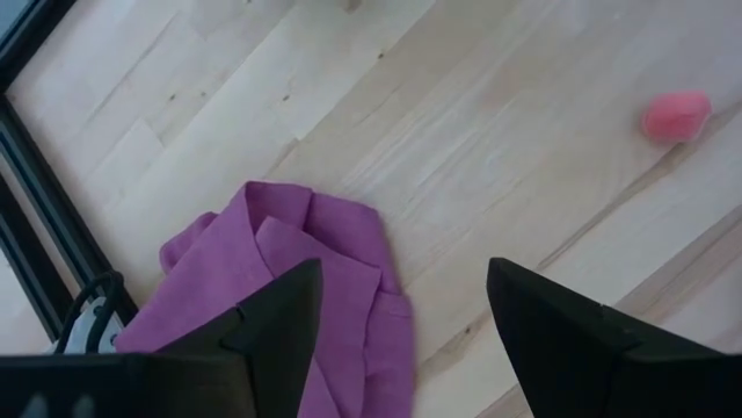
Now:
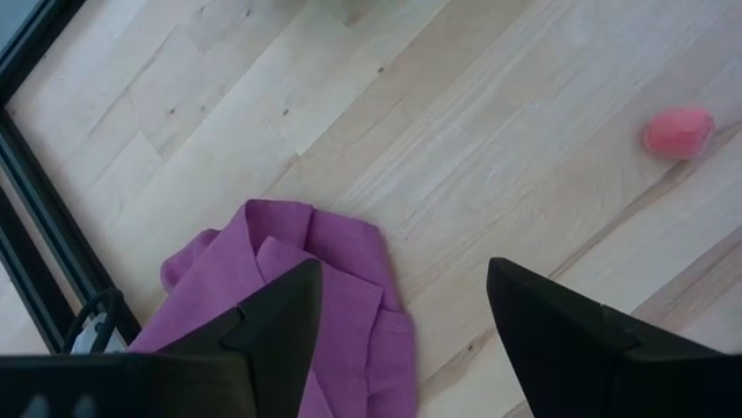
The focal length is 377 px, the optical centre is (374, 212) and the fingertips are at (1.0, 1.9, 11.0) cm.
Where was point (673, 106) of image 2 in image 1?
[671, 91]
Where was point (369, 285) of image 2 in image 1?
[367, 267]
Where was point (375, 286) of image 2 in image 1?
[373, 268]
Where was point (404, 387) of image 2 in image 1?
[401, 369]
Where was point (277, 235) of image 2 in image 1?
[276, 215]
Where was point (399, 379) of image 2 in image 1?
[397, 360]
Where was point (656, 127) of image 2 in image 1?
[654, 109]
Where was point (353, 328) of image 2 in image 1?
[351, 309]
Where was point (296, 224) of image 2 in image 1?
[295, 207]
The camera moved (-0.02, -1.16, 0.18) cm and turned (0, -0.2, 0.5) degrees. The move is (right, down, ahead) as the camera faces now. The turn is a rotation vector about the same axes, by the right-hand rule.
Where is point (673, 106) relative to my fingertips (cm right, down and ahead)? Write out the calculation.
Same point in image 1: (671, 91)
Lens distortion: small
Corrected for the turn = (671, 91) rotated by (0, 0.2, -0.5) degrees = (672, 88)
Shift in y = 88 − 106 = -18 px
Pixels from centre = 88 − 212 = -124 px
Depth = (focal length × move down − pixels from centre × move ahead) / shift = (377 × (-1.16) − (-124) × 0.18) / (-18) = (-437.32 − (-22.32)) / (-18) = -415 / (-18) = 23.1 cm
Right of the camera ≈ 18.6 cm
Down from the camera ≈ -6.6 cm
Offset = (right, down, depth) − fingertips = (18.6, -6.6, 23.1) − (1.0, 1.9, 11.0) = (17.6, -8.5, 12.1) cm
Between the fingers? no
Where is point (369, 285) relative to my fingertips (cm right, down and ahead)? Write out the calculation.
Same point in image 1: (367, 267)
Lens distortion: small
Corrected for the turn = (367, 267) rotated by (0, 0.2, -0.5) degrees = (369, 267)
Shift in y = 267 − 285 = -18 px
Pixels from centre = 267 − 212 = 55 px
Depth = (focal length × move down − pixels from centre × move ahead) / shift = (377 × (-1.16) − 55 × 0.18) / (-18) = (-437.32 − 9.9) / (-18) = -447.22 / (-18) = 24.8 cm
Right of the camera = (x − centre x) × depth / focal length = (369 − 374) × 24.8 / 377 = -0.3 cm
Down from the camera = (y − centre y) × depth / focal length = (285 − 212) × 24.8 / 377 = 4.8 cm
Offset = (right, down, depth) − fingertips = (-0.3, 4.8, 24.8) − (1.0, 1.9, 11.0) = (-1.3, 2.9, 13.8) cm
Between the fingers? no
